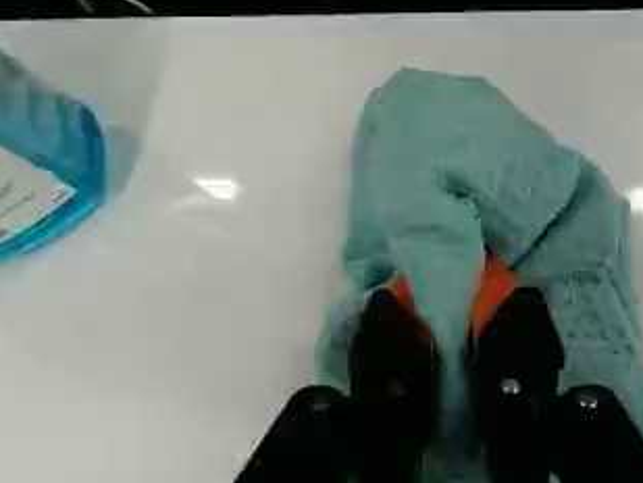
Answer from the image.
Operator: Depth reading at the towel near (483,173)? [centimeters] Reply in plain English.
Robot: The towel near (483,173) lies at roughly 14.4 cm from the camera.
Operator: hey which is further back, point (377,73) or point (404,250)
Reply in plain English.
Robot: In this photo, of point (377,73) and point (404,250), the more distant one is point (377,73).
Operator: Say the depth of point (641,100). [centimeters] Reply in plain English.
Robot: Point (641,100) lies at roughly 20.8 cm from the camera.
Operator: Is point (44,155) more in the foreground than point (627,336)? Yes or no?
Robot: no
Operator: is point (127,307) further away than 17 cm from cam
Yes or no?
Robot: yes
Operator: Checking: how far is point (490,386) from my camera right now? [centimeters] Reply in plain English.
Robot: Point (490,386) has a depth from the camera of 11.6 cm.
